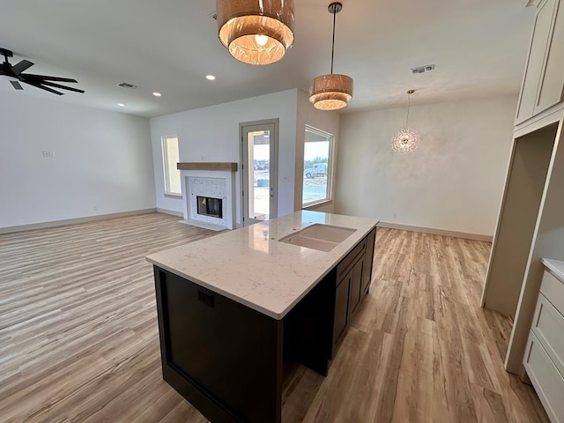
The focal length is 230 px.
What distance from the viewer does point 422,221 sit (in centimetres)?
511

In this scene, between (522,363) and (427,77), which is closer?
(522,363)

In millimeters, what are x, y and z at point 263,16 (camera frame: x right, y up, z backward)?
(-80, 865, -1011)

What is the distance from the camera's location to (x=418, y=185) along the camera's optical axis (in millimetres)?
5035

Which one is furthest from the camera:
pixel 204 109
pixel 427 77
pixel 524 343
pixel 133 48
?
pixel 204 109

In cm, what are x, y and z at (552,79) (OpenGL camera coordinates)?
(177, 86, -150)

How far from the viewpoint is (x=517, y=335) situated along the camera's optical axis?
5.20 ft

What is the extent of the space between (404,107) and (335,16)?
3603 millimetres

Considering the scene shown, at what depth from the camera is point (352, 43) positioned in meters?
2.53

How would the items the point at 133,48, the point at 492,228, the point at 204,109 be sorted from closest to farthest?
1. the point at 133,48
2. the point at 492,228
3. the point at 204,109

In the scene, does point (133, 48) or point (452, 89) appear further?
point (452, 89)

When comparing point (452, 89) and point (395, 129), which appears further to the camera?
point (395, 129)

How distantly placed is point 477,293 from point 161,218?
677cm

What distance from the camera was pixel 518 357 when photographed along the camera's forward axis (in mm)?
1594

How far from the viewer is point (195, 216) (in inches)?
237

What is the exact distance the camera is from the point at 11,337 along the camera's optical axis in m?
1.88

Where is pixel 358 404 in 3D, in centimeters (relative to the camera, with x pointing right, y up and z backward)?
(47, -119, -140)

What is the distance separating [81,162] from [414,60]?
7.05 m

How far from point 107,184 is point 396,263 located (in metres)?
6.97

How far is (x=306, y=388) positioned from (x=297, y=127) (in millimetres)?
3611

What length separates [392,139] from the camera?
16.9ft

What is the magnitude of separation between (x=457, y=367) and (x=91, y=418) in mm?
2408

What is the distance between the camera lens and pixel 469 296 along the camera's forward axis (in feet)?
8.58
